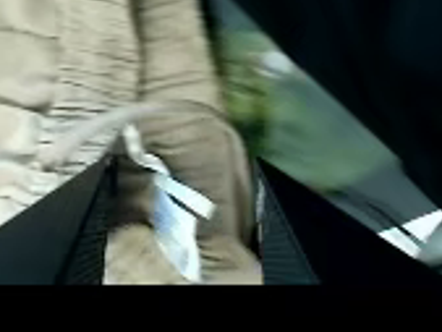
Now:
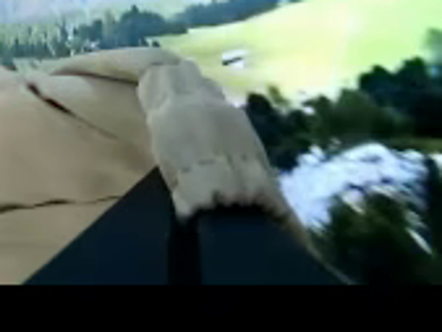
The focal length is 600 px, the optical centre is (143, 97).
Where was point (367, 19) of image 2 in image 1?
out of view
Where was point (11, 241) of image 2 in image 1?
out of view
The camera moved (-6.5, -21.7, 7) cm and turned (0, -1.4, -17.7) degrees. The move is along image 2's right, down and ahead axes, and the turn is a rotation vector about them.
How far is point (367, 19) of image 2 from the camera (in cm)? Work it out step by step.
Same point in image 1: out of view, so can't triangulate
Depth ~ 24.3 cm
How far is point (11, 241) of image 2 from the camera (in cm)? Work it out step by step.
Same point in image 1: out of view, so can't triangulate
Depth ~ 31.0 cm
